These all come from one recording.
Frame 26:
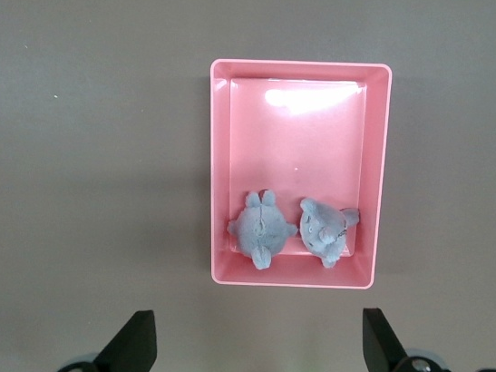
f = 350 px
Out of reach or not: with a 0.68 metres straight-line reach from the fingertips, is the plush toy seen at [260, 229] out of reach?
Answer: No
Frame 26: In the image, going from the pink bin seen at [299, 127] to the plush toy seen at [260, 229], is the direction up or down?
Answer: Down
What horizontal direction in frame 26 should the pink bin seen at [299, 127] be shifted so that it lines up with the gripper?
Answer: Left
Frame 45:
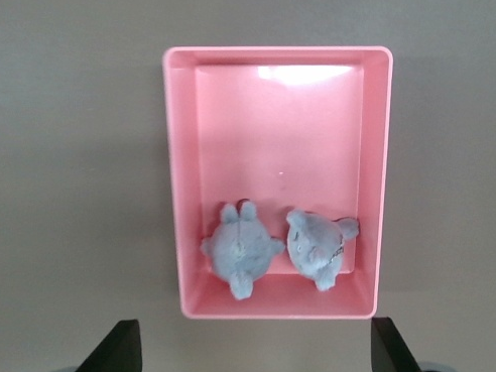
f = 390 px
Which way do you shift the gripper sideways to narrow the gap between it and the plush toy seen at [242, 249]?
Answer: Left
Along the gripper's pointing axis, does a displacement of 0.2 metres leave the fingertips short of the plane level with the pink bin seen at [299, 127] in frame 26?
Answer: Yes
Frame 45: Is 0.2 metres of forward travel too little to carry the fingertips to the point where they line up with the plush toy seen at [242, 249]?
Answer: Yes
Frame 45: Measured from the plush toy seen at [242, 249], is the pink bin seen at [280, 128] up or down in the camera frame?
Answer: Up
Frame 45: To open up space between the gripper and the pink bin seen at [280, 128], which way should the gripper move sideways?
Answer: Left
